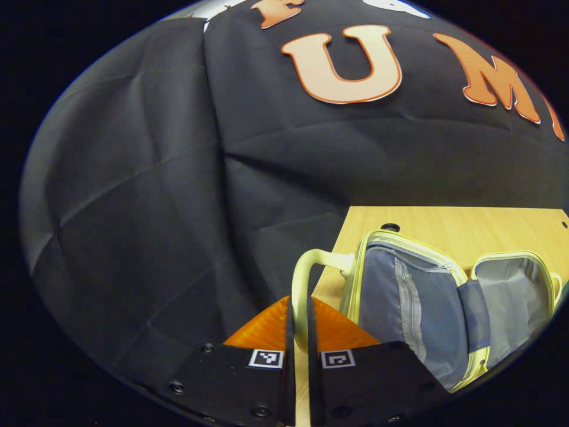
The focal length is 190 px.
Camera-to-pixel column 246, row 155 range? No need to be exact.
=> roughly 0.43 metres
How far is pixel column 448, row 149 from me, looking through this camera? No need to be exact.
=> roughly 0.24 metres
Work out how far pixel column 332, row 82 is from the camera's viewpoint. No need to be exact.
=> roughly 0.27 metres
